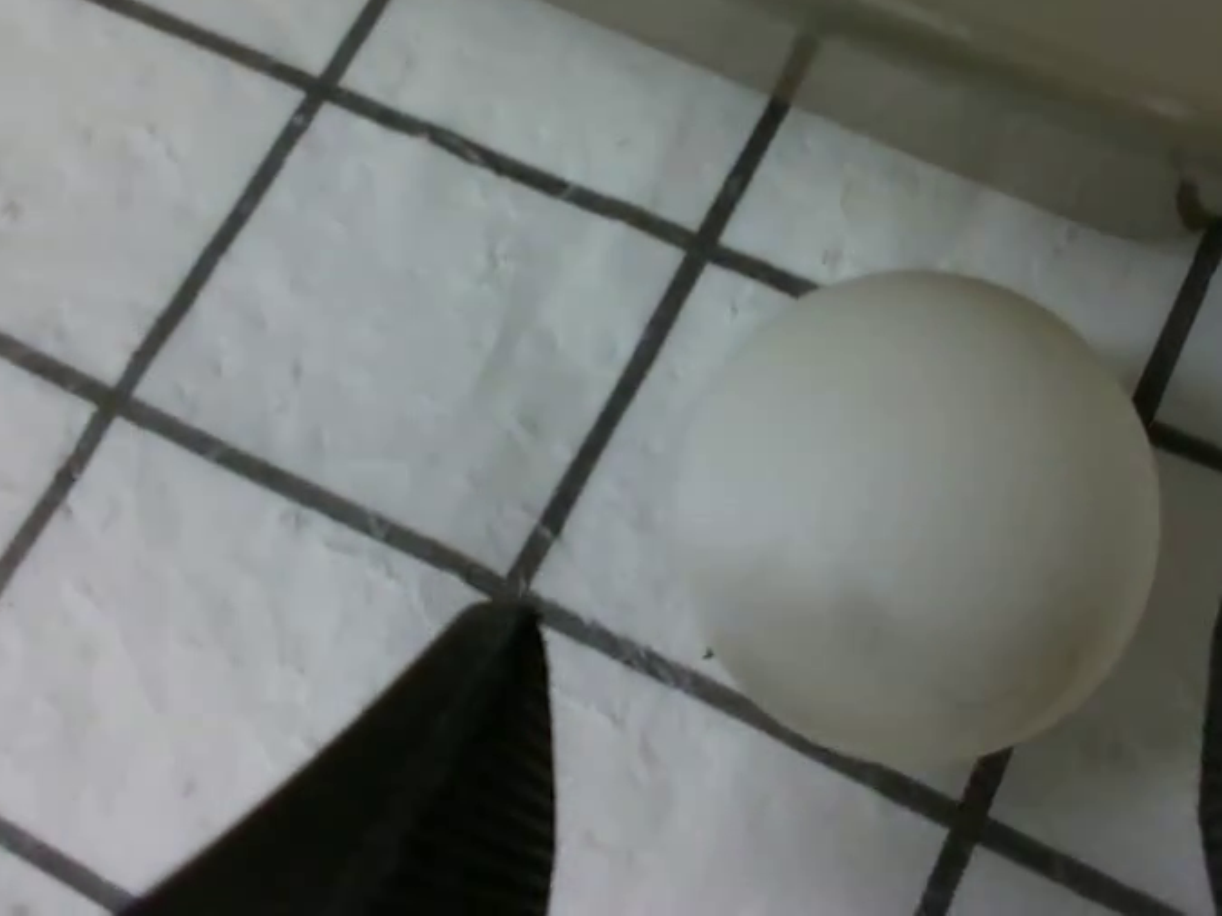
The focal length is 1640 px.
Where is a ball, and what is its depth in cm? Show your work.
Position in the image: (915, 451)
Endpoints: (840, 285), (994, 747)
Apparent span = √((994 - 840)² + (747 - 285)²) = 487 px
Real span ≈ 3.8 cm
Distance from the camera = focal length × real span / apparent span = 1640 × 3.8 / 487 = 12.8 cm
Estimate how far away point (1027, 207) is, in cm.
16.8
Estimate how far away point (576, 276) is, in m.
0.170
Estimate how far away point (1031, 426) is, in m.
0.123
